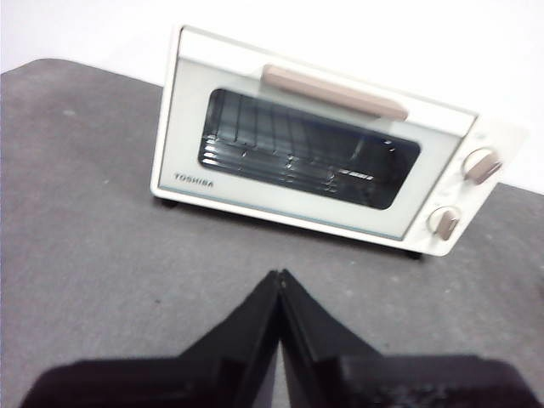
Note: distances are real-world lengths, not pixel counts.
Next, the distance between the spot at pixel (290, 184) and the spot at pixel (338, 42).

42.8 centimeters

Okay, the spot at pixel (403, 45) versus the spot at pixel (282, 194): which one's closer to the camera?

the spot at pixel (282, 194)

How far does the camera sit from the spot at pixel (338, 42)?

72.9 centimeters

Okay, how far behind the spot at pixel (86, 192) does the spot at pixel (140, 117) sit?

18.8 centimeters

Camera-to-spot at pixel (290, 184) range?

42.5 centimeters

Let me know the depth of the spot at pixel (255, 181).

41.6 centimeters

